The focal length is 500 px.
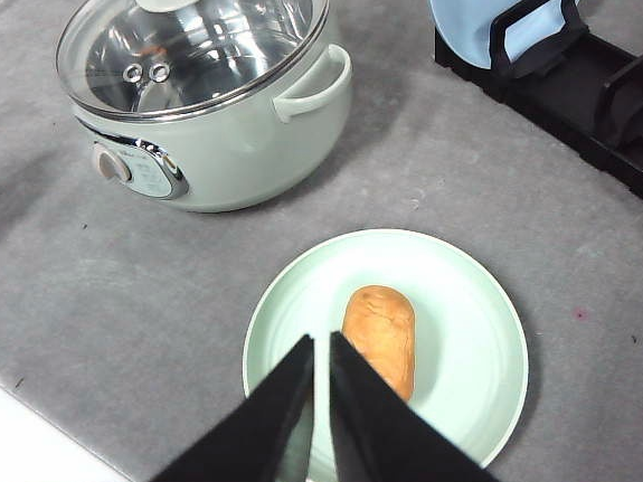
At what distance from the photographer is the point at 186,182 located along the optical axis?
0.417 metres

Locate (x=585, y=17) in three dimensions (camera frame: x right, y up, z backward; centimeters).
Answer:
(28.3, 24.0, -53.9)

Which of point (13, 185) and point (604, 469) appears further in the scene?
point (13, 185)

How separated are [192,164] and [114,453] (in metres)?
0.225

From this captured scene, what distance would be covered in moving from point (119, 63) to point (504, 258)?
1.284ft

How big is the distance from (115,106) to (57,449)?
0.931ft

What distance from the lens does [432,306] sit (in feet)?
1.279

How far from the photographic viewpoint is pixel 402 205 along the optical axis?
1.489 ft

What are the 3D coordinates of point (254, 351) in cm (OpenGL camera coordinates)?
(-5.0, -8.3, -38.2)

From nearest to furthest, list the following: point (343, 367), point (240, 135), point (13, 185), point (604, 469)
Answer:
point (343, 367)
point (604, 469)
point (240, 135)
point (13, 185)

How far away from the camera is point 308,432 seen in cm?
9.3

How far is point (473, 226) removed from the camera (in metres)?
0.429

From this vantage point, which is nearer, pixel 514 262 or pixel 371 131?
pixel 514 262

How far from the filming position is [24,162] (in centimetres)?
57.4

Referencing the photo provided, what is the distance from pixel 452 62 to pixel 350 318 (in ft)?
1.044

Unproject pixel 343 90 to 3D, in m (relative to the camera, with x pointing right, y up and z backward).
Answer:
(0.017, 0.116, -0.386)

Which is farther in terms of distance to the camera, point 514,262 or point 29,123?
point 29,123

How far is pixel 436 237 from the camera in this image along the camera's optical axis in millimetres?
430

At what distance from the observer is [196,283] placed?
44.8cm

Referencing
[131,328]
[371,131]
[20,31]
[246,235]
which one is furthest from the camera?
[20,31]

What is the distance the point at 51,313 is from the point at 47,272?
48 millimetres

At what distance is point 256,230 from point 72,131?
0.286 metres

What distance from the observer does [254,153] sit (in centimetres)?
40.6
